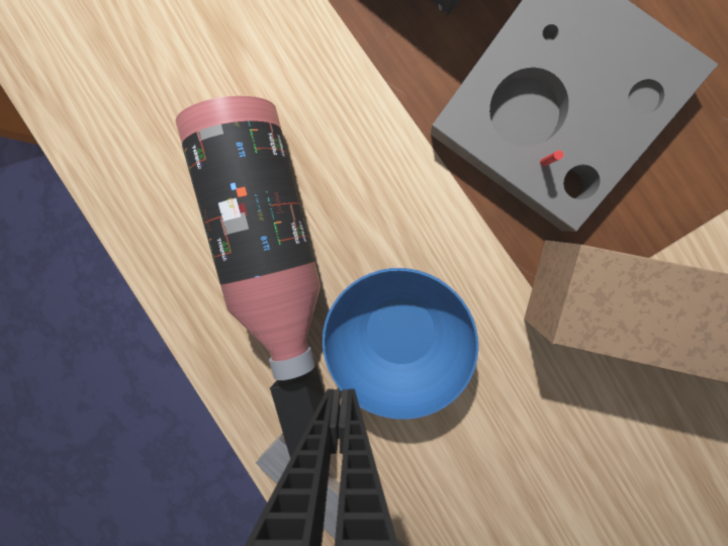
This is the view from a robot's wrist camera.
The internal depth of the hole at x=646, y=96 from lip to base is 5 mm.
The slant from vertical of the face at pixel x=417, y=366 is 60 degrees.
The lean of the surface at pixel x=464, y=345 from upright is 33 degrees.
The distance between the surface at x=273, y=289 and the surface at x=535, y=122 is 202 mm.
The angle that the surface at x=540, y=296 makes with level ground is 90 degrees.
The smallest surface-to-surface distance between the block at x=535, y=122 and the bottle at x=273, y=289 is 97 mm.
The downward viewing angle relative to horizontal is 79 degrees.
